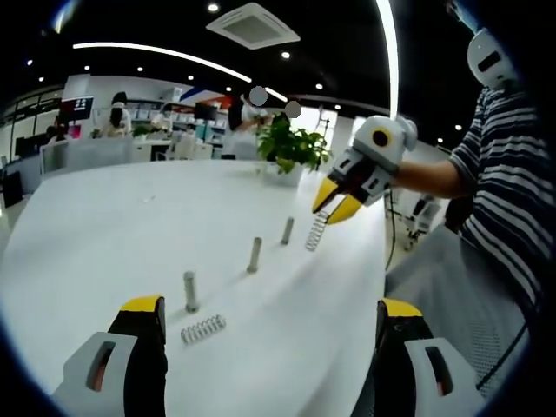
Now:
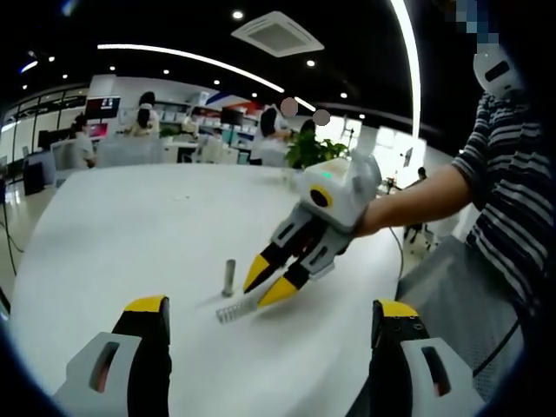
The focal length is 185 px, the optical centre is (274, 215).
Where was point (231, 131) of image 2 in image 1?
[205, 126]
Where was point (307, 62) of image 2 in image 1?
[283, 54]
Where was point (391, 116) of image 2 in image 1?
[367, 107]
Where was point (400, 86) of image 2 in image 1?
[377, 76]
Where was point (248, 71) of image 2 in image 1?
[223, 65]
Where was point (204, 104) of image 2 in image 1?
[178, 100]
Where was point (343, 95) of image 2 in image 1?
[318, 86]
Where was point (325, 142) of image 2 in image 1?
[299, 131]
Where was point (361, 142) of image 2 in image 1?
[337, 131]
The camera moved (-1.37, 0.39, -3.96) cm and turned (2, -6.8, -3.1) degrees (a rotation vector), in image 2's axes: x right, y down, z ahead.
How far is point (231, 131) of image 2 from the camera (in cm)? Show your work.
Same point in image 1: (205, 126)
Lens distortion: too large to triangulate
Depth by eye ≈ 406.2 cm
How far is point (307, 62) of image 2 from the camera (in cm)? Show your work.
Same point in image 1: (283, 54)
Lens distortion: too large to triangulate
Depth by eye ≈ 285.6 cm
